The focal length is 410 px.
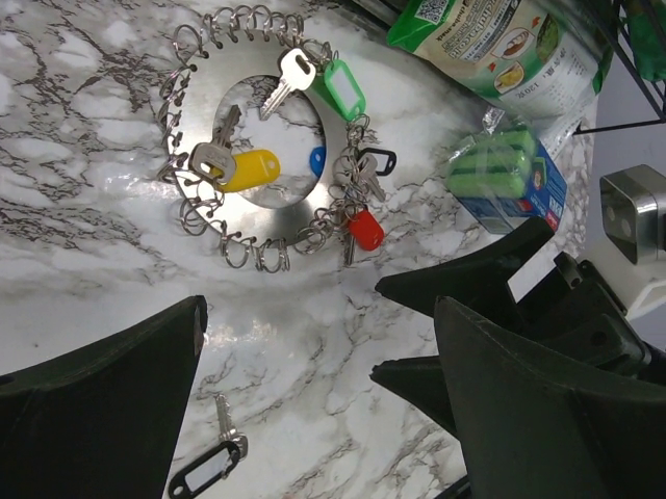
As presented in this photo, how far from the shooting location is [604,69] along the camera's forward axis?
37.8 centimetres

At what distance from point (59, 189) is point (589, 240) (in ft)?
2.701

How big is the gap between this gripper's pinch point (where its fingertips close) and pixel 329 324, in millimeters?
182

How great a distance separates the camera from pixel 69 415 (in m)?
0.074

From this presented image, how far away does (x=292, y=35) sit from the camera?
10.75 inches

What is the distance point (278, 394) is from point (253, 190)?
0.149 m

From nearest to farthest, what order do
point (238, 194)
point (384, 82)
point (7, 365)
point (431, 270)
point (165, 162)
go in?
point (7, 365) < point (165, 162) < point (238, 194) < point (431, 270) < point (384, 82)

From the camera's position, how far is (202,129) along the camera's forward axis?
24.2 cm

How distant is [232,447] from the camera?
27.5cm

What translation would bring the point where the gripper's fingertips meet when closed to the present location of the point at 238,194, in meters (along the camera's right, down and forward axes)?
(-0.055, -0.057, 0.110)

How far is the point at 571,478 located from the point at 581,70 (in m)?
0.389

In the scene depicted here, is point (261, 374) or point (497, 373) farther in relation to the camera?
point (261, 374)

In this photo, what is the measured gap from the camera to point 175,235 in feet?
0.782

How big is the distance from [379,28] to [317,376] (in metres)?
0.288

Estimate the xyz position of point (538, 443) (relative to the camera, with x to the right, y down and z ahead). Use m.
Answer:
(0.037, 0.035, 0.074)

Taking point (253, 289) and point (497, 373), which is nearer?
point (497, 373)

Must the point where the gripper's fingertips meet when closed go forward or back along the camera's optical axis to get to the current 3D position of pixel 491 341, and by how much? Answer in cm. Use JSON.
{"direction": "back", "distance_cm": 5.1}

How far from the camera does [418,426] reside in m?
0.425

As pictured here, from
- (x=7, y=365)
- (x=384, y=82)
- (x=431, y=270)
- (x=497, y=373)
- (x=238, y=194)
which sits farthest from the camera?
(x=384, y=82)

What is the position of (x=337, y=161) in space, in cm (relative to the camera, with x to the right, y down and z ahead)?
(0.1, -7.0, 30.7)

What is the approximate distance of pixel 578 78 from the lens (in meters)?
0.354

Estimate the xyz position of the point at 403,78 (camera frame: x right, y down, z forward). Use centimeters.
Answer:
(6.0, -15.5, 35.8)

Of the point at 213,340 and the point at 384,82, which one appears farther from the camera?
the point at 384,82

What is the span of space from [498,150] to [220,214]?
0.258 metres

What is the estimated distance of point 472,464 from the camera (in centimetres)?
11.0

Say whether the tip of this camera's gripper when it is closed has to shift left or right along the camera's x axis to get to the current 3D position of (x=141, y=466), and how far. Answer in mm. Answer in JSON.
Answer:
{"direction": "left", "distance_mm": 42}

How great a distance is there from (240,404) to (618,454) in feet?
0.845
